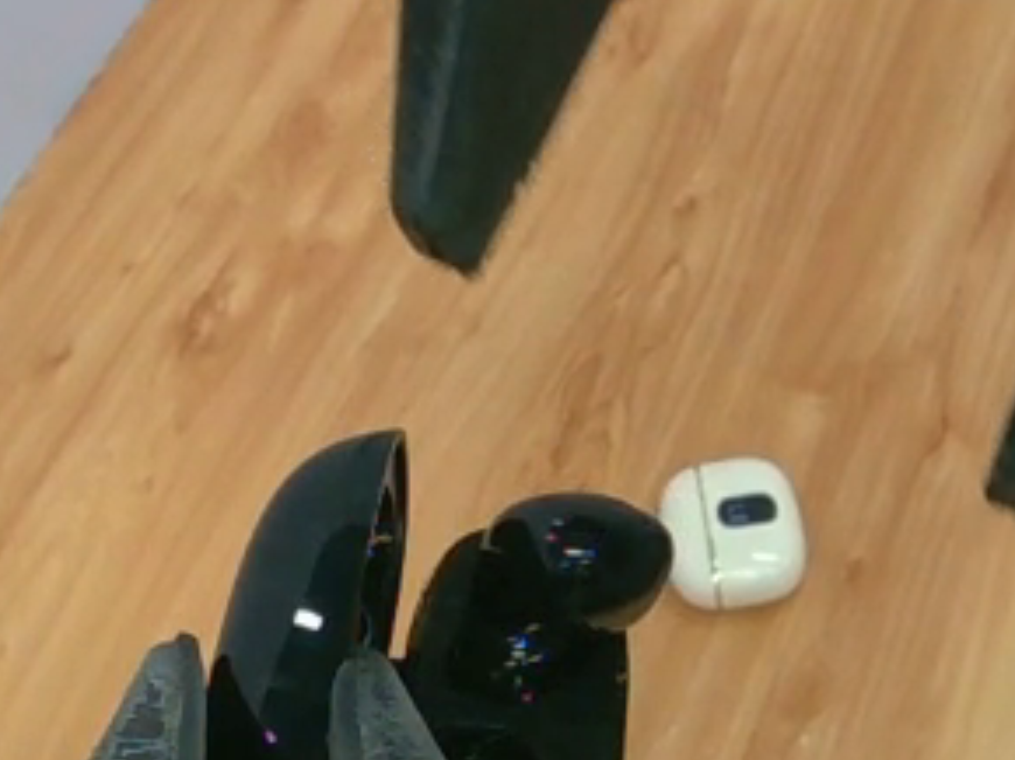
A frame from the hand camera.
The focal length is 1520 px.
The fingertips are 33.2 cm off the work surface.
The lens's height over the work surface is 45.6 cm.
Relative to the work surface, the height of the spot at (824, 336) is 0.0 cm.
